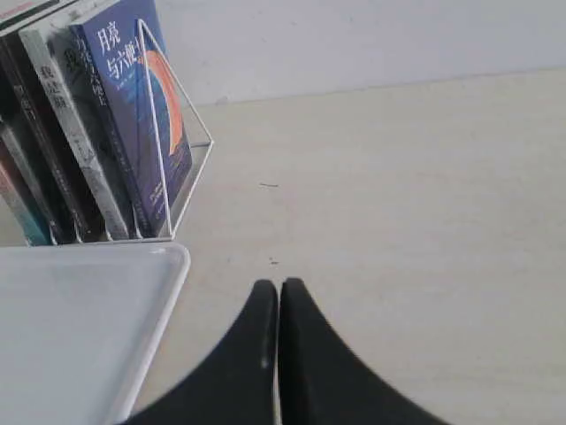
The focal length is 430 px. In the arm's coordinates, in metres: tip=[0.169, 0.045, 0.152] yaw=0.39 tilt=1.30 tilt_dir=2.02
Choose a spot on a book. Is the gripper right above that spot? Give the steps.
Book: at (107, 31)
Where the gripper would land: below the picture
Offset right in the picture ≈ -0.142 m
Offset up in the picture ≈ 0.294 m
Picture right, in the arm's axes = (cos(yaw), sin(yaw)) = (cos(0.39), sin(0.39)) = (0.925, 0.380)
Picture up, in the arm's axes = (-sin(yaw), cos(yaw)) = (-0.380, 0.925)
Move = offset right × picture right + offset up × picture up = -0.142 × (0.925, 0.380) + 0.294 × (-0.380, 0.925) = (-0.243, 0.218) m
Goal = tip + move = (0.169, 0.045) + (-0.243, 0.218) = (-0.074, 0.263) m
Distance to move = √((-0.243)² + 0.218²) = 0.326 m
Lined up (within 0.02 m)? 0.326 ≥ 0.02, so no
